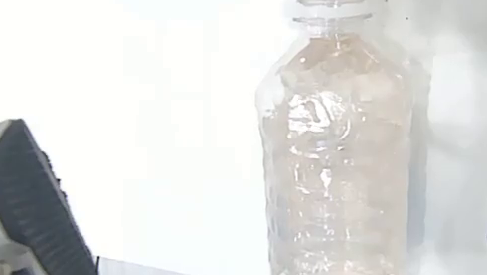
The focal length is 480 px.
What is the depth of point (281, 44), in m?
0.232
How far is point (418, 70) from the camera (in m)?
0.220
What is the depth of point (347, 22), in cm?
18.1
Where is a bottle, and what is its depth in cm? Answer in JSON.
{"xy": [335, 104], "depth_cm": 19.2}
